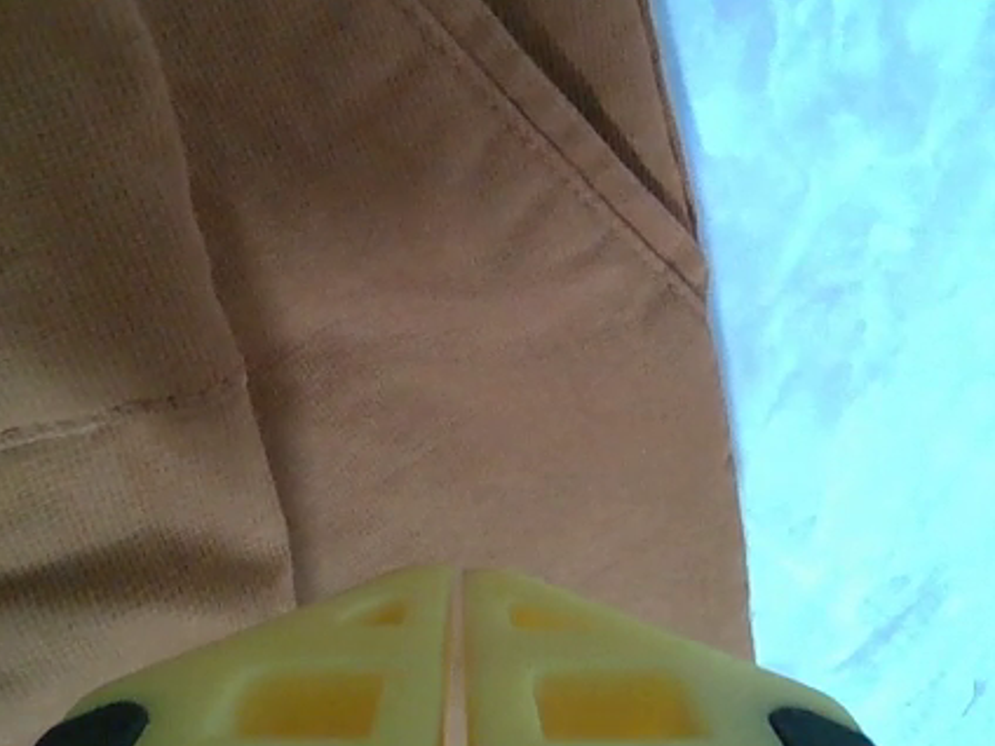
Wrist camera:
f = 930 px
- the long pants at (188, 219) offset from gripper (L/R): left: 31mm
- the long pants at (188, 219) distance along gripper axis: 28mm
- wrist image vertical delta from the gripper axis to the long pants at (188, 219): up: 31mm
